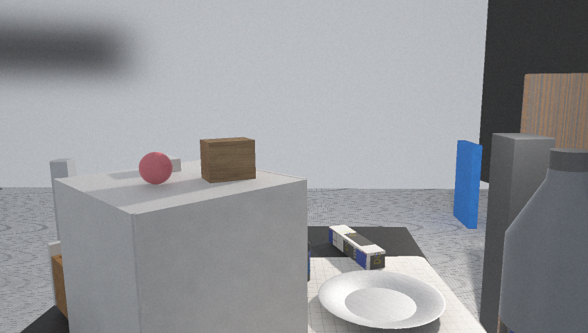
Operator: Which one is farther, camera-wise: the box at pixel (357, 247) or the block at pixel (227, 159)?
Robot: the box
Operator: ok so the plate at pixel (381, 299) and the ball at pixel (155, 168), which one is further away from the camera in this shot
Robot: the plate
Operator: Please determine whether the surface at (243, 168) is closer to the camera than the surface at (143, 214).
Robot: no
